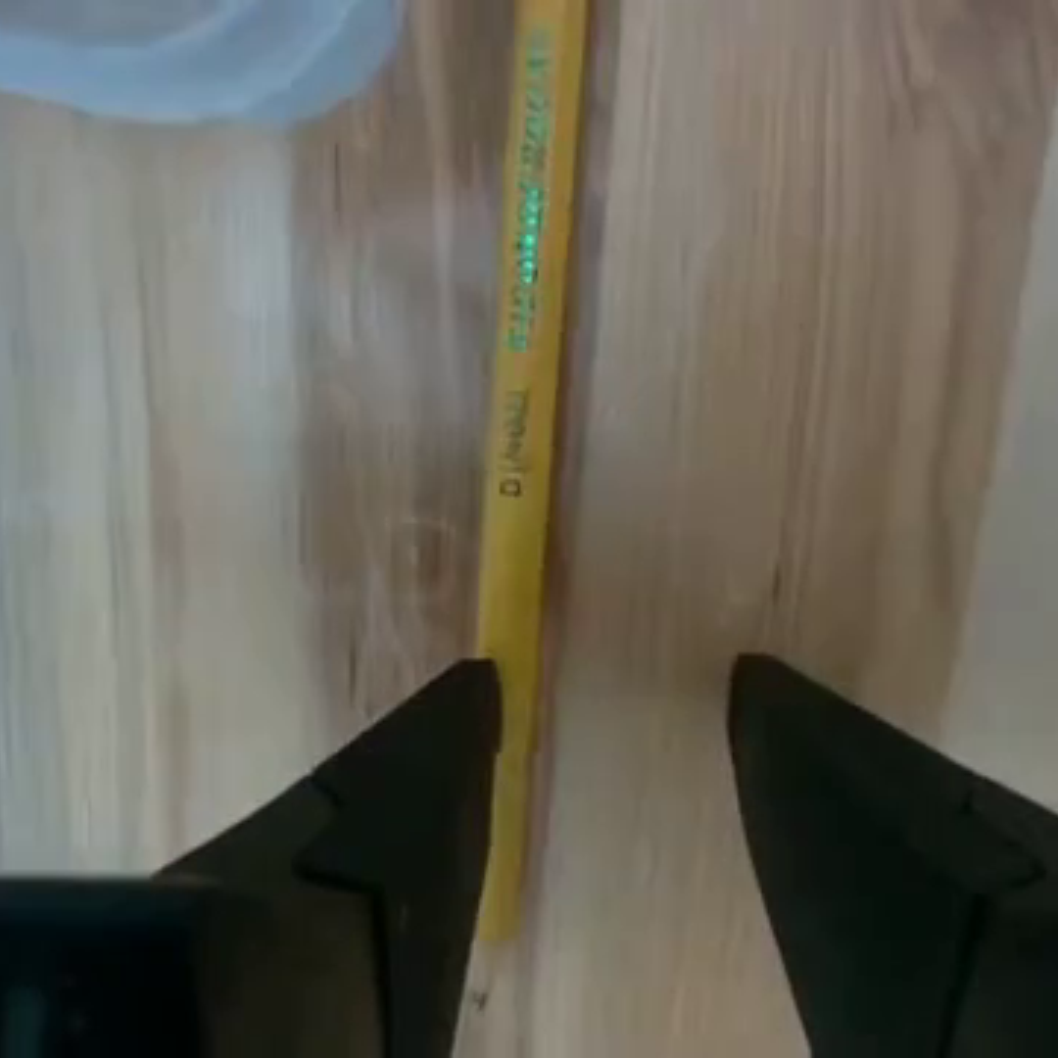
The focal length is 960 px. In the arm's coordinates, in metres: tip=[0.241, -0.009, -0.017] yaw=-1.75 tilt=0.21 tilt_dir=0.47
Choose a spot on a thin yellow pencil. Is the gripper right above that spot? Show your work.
Thin yellow pencil: at (521, 354)
Spot straight below the gripper: (620, 704)
Gap right in the image ≈ -0.010 m
Gap up in the image ≈ 0.039 m
Image right, in the arm's axes = (cos(yaw), sin(yaw)) = (cos(-1.75), sin(-1.75)) = (-0.178, -0.984)
Image up, in the arm's axes = (-sin(yaw), cos(yaw)) = (0.984, -0.178)
Move = gap right * image right + gap up * image up = -0.010 * (-0.178, -0.984) + 0.039 * (0.984, -0.178) = (0.040, 0.003) m
New position = tip + move = (0.241, -0.009) + (0.040, 0.003) = (0.281, -0.006) m
Distance to move = sqrt(0.040^2 + 0.003^2) = 0.040 m
Lined up (within 0.02 m)? 0.040 >= 0.02, so no
